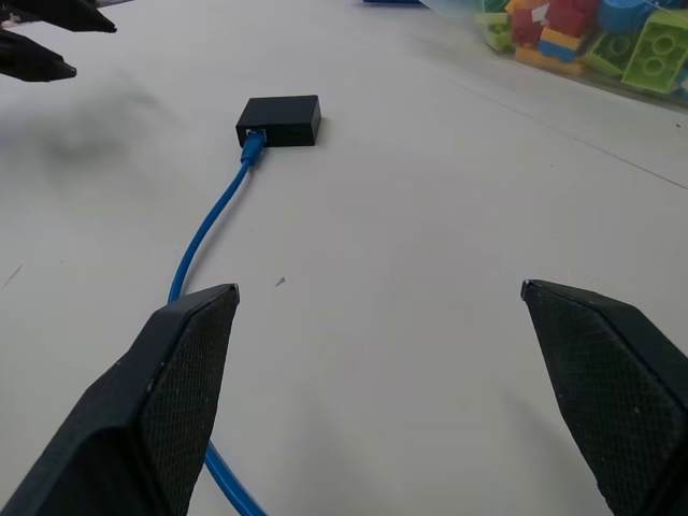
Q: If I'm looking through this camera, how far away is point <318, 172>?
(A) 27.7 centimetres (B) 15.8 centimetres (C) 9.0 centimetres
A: (A) 27.7 centimetres
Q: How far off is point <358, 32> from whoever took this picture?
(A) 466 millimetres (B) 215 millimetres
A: (A) 466 millimetres
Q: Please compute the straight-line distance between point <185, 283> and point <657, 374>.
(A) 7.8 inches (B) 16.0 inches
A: (A) 7.8 inches
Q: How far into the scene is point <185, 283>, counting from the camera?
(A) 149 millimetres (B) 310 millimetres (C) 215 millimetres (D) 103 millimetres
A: (C) 215 millimetres
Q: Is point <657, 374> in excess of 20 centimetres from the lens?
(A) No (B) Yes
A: (A) No
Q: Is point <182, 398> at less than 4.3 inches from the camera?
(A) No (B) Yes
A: (B) Yes
